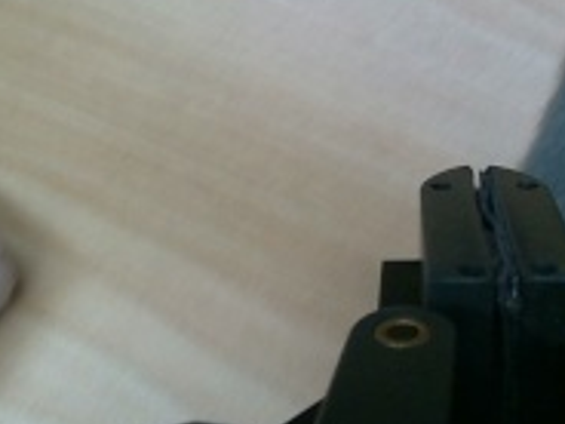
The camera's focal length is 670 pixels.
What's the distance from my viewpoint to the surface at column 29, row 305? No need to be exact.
roughly 157 millimetres
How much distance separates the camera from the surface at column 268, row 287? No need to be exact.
roughly 144 millimetres
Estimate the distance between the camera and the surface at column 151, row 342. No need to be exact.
roughly 149 millimetres
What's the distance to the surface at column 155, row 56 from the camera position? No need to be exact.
roughly 160 millimetres
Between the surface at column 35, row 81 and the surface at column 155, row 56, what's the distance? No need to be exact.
roughly 28 millimetres
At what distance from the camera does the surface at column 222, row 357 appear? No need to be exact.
roughly 145 millimetres
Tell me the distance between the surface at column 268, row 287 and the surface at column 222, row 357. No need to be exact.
roughly 17 millimetres
